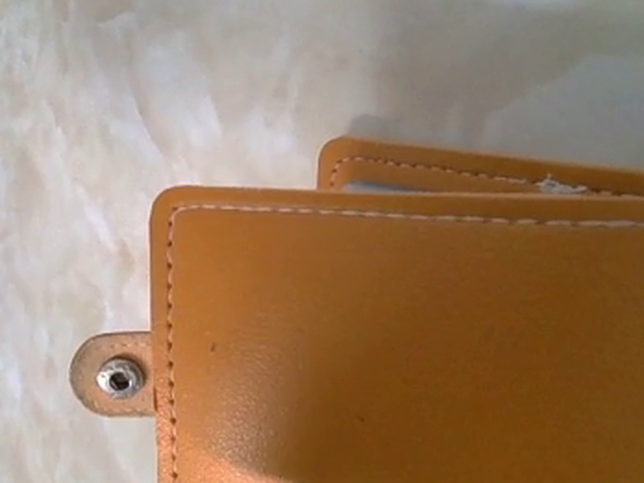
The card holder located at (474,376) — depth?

3.5 inches

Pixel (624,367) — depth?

3.4 inches

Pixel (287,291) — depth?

3.8 inches

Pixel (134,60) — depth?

7.7 inches

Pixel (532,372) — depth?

3.5 inches

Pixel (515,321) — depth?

3.5 inches

